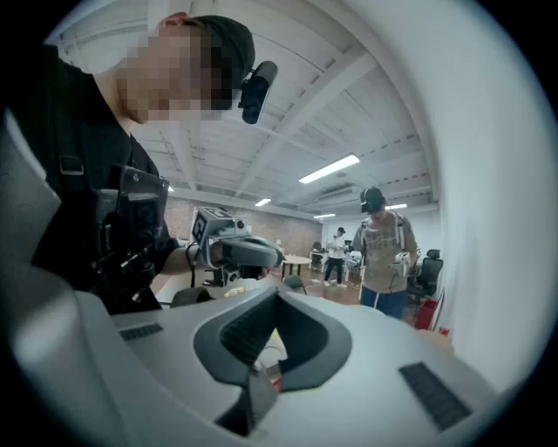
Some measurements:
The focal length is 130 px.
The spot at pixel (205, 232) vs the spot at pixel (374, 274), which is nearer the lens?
spot at pixel (205, 232)

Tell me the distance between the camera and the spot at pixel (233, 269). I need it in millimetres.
218

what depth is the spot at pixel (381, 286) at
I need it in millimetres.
868

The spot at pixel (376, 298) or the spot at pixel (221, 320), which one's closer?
spot at pixel (221, 320)

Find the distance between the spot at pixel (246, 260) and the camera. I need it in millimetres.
195

